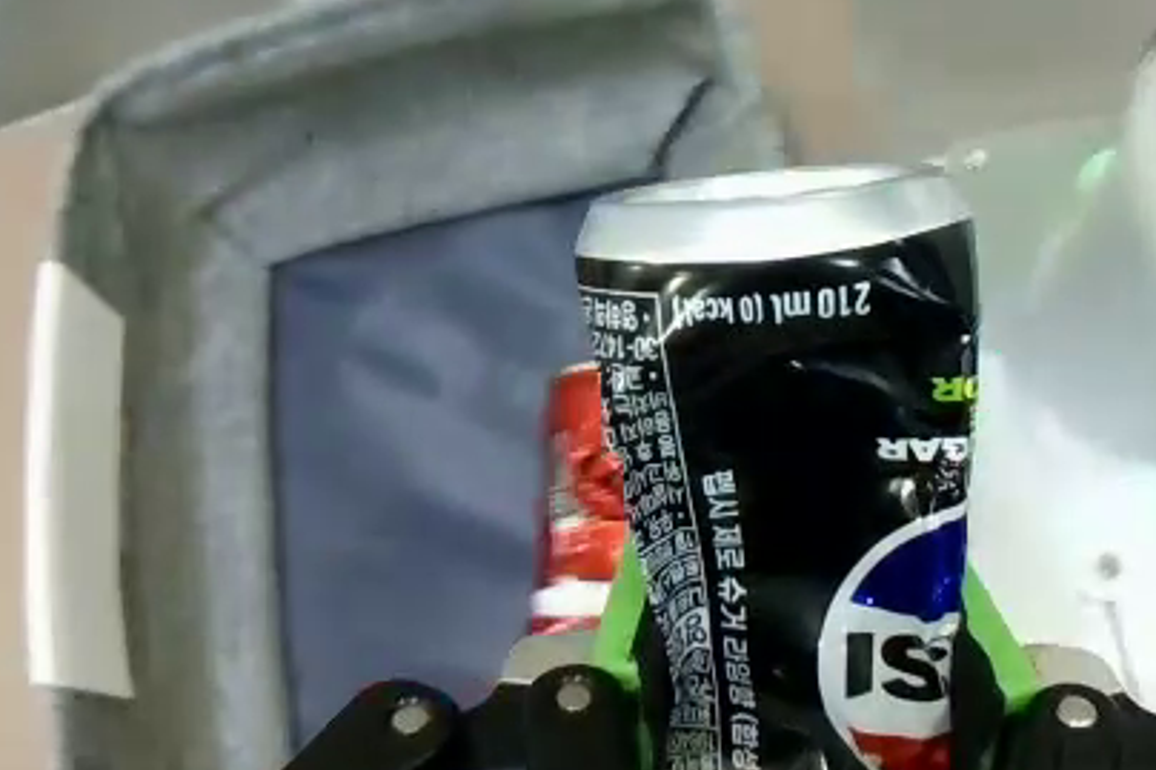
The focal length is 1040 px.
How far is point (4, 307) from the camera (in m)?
0.395
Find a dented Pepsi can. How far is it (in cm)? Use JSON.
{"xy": [782, 316], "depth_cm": 11.0}
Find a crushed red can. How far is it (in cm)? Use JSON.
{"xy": [585, 508], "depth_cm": 28.5}
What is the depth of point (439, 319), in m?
0.361
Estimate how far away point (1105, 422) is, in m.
0.450
